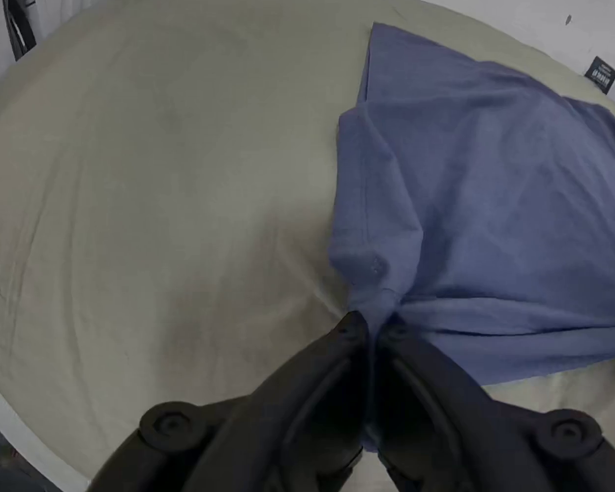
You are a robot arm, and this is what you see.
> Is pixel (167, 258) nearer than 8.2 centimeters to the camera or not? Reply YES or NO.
NO
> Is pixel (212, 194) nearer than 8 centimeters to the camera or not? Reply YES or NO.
NO
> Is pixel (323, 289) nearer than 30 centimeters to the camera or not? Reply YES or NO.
YES
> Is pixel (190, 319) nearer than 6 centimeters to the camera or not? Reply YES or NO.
NO
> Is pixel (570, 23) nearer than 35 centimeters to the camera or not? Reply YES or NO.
NO
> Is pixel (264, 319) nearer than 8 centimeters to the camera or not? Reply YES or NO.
NO
